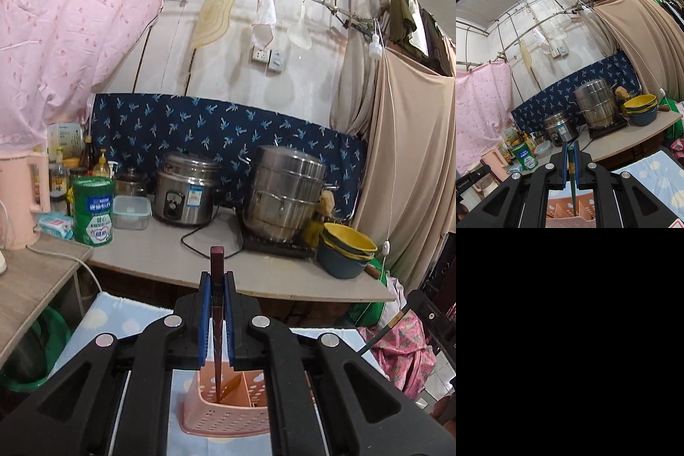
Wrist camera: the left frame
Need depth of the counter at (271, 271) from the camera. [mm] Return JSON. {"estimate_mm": 676}
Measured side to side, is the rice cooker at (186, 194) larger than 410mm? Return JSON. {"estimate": false}
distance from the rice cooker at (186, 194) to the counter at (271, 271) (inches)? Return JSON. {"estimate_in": 15.2}
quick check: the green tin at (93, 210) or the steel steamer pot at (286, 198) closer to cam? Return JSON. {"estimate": "green tin"}
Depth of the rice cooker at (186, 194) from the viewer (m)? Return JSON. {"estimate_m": 0.776}
